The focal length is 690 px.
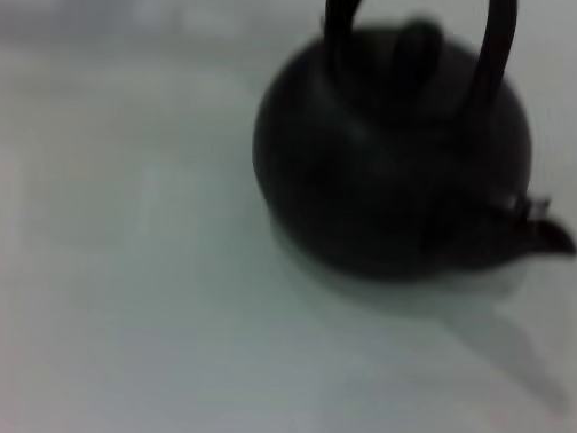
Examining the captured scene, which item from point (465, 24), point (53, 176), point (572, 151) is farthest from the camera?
point (465, 24)

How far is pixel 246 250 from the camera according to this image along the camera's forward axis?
336 millimetres

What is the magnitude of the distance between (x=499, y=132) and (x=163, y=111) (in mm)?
200

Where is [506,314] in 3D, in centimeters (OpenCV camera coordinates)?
(10.2, 4.6, 32.7)

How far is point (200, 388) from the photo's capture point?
11.07 inches

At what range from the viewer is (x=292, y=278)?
12.85 inches

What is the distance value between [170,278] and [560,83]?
29.8 cm

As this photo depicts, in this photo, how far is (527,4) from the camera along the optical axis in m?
0.532

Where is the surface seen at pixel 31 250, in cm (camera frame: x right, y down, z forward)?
(-11.9, 1.6, 32.0)

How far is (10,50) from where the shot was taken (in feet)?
1.389

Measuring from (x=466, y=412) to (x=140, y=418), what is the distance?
0.437 feet

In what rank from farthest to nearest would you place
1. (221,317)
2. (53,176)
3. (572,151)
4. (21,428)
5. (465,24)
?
1. (465,24)
2. (572,151)
3. (53,176)
4. (221,317)
5. (21,428)

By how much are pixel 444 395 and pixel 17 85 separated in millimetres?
289

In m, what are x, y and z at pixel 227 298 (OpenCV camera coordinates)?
(-0.028, 0.037, 0.314)

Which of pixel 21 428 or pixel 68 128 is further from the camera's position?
pixel 68 128

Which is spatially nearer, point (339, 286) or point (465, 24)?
point (339, 286)

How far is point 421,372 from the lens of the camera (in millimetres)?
299

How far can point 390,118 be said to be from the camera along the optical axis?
27.5 cm

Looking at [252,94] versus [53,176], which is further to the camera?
[252,94]

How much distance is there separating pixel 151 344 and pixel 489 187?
152 mm

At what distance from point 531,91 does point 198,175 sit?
23.0 cm

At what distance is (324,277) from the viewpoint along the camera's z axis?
0.329 metres

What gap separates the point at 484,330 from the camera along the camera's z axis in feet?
1.045
